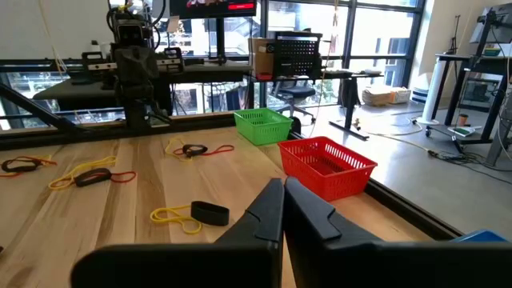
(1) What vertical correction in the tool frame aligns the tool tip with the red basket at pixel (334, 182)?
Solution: down: 136 mm
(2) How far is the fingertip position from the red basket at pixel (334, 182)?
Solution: 302 mm
